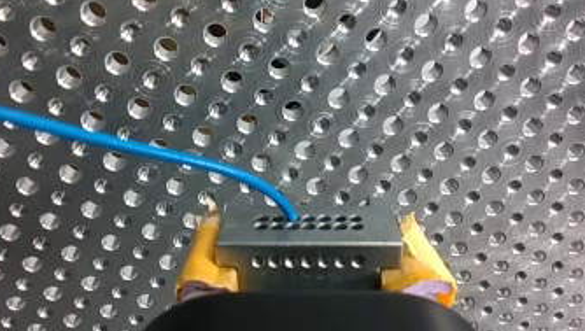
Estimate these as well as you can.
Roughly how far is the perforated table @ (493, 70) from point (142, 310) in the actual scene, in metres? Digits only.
0.206
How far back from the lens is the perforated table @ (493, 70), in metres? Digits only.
0.221
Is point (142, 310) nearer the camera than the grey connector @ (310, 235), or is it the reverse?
grey connector @ (310, 235)
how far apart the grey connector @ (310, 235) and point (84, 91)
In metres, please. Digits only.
0.136
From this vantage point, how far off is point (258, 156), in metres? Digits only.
0.235
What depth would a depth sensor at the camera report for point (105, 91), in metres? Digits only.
0.214
